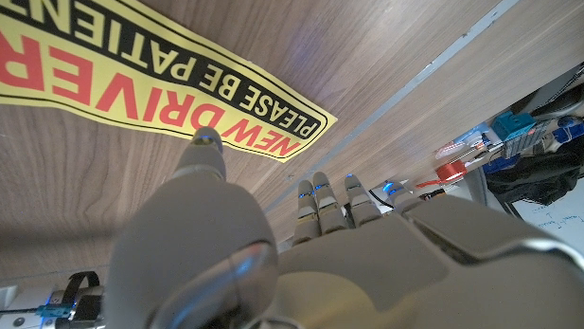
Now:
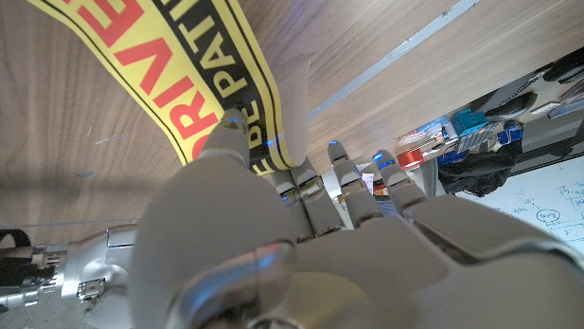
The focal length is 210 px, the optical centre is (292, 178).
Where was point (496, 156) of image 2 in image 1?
[556, 157]
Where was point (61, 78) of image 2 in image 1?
[150, 141]
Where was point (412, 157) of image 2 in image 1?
[453, 170]
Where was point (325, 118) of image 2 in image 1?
[357, 143]
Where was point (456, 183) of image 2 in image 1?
[512, 192]
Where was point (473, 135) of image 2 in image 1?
[522, 137]
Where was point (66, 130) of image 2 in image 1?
[148, 181]
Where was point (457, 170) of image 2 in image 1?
[510, 177]
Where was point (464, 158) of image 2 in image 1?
[516, 164]
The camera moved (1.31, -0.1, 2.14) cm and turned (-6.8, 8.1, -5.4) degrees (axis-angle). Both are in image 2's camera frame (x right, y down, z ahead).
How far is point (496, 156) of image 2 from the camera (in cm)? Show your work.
Match in image 1: (556, 157)
Lens distortion: small
Without the rotation = (556, 157) rotated by (6.8, -8.1, 5.4) degrees = (495, 157)
Disparity in x = 495 − 496 = -1 px, too small to triangulate
Depth ≈ 113.6 cm
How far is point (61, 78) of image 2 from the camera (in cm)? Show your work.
Match in image 1: (150, 141)
Lens distortion: small, but non-square pixels can throw off triangulation
Depth ≈ 16.2 cm
